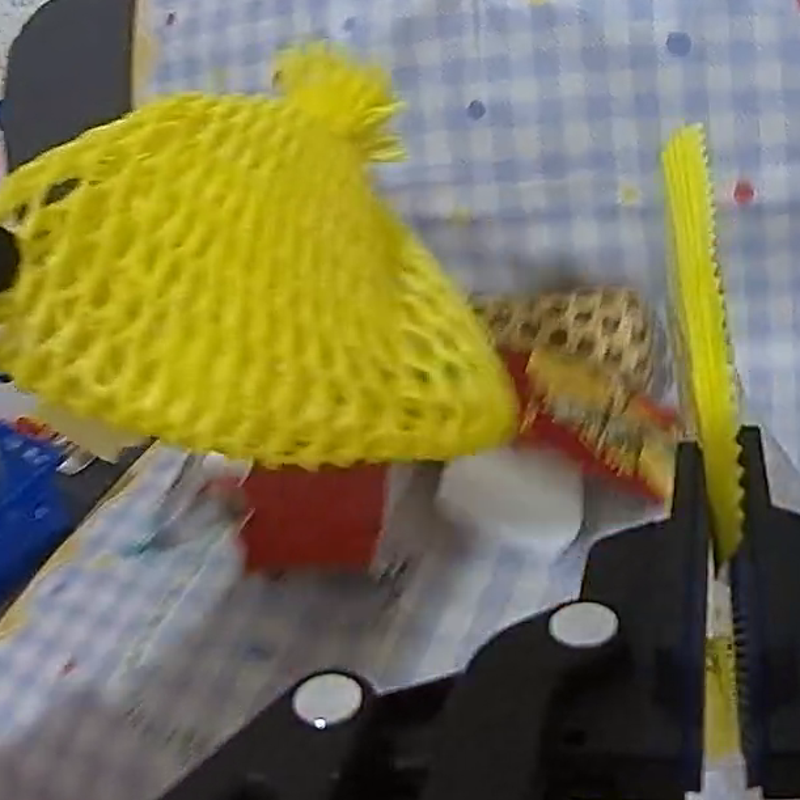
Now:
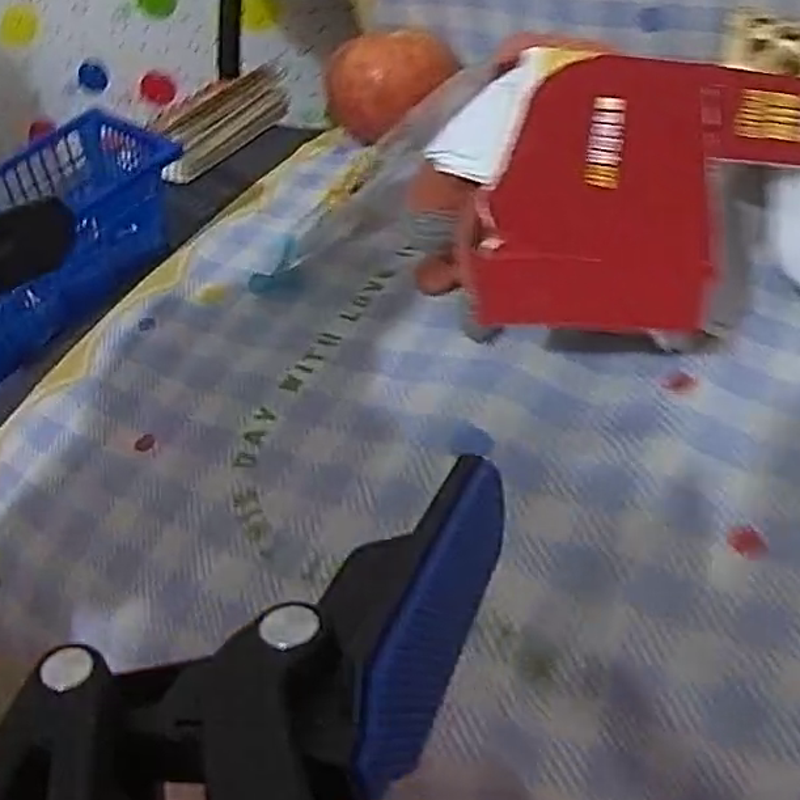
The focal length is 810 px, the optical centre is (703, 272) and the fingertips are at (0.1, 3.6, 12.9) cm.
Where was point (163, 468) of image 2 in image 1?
[80, 682]
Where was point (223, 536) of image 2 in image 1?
[121, 723]
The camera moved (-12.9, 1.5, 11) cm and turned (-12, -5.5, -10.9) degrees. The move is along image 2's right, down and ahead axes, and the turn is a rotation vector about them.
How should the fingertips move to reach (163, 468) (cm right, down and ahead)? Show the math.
Match in image 1: (80, 682)
Lens distortion: too large to triangulate
Depth by eye ≈ 24.7 cm
Right of the camera ≈ -20.2 cm
Down from the camera ≈ 7.3 cm
Offset = (right, down, depth) − fingertips = (-20.2, 7.3, 24.7) − (0.1, 3.6, 12.9) = (-20.3, 3.7, 11.8) cm
Between the fingers? no
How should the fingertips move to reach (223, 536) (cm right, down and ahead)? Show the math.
Match in image 1: (121, 723)
Lens distortion: too large to triangulate
Depth by eye ≈ 22.5 cm
Right of the camera ≈ -16.0 cm
Down from the camera ≈ 8.8 cm
Offset = (right, down, depth) − fingertips = (-16.0, 8.8, 22.5) − (0.1, 3.6, 12.9) = (-16.1, 5.2, 9.6) cm
Between the fingers? no
